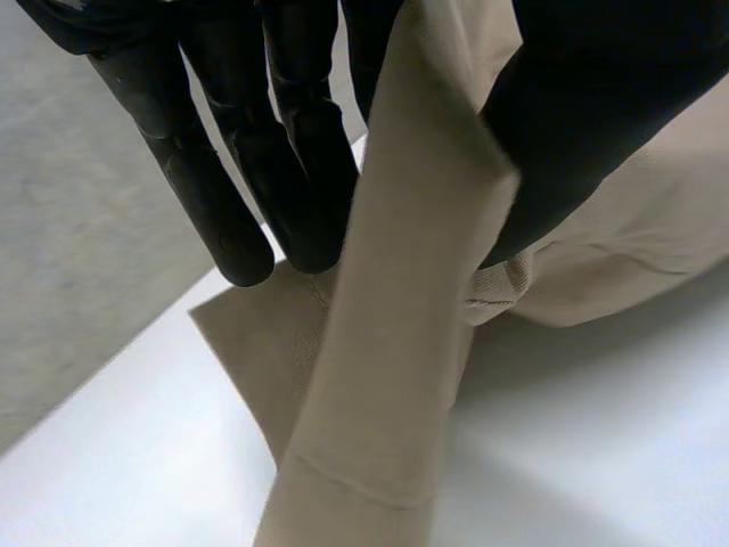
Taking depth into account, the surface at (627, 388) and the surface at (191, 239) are 55.1 cm apart.
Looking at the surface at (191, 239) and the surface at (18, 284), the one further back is the surface at (191, 239).
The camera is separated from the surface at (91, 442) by 40.7 cm.
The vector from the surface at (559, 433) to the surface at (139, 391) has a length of 39.5 cm.
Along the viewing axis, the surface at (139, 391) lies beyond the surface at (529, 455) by 24.9 cm.
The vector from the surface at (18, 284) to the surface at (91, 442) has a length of 21.5 cm.
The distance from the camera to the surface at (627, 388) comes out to 18.5 cm.
